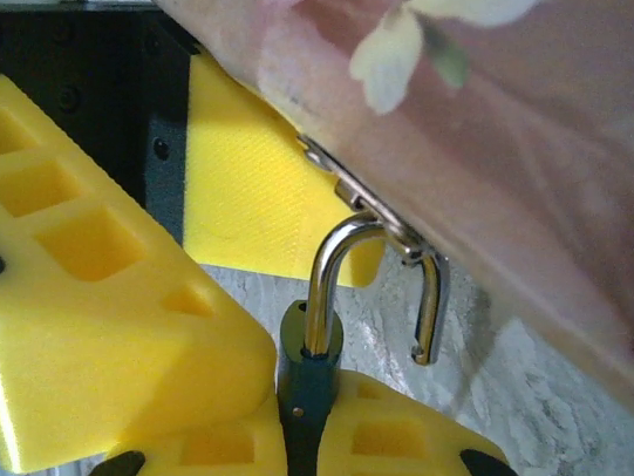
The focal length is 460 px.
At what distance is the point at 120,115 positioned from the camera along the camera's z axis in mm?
115

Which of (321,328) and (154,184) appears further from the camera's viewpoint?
(154,184)

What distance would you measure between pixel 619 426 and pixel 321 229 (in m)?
0.073

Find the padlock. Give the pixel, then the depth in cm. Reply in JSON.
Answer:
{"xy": [308, 385], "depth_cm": 7.7}

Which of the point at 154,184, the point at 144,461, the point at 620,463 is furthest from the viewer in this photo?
the point at 154,184

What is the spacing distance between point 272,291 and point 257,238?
61 mm

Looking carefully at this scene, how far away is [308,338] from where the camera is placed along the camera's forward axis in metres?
0.079

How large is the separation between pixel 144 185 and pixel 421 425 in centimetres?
9.4

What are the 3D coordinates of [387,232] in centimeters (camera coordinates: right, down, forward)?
(1.1, -0.1, 7.0)

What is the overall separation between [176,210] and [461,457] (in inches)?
3.52

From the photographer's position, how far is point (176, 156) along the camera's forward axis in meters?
0.113

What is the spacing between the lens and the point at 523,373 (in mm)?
109

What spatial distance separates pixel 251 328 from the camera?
0.063m

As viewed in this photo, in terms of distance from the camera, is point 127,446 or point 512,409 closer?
point 127,446

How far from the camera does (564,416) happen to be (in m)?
0.102

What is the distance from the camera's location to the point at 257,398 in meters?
0.069

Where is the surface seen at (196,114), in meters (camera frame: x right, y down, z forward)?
(-0.028, -0.029, 0.104)

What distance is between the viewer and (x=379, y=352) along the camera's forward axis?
0.438 feet
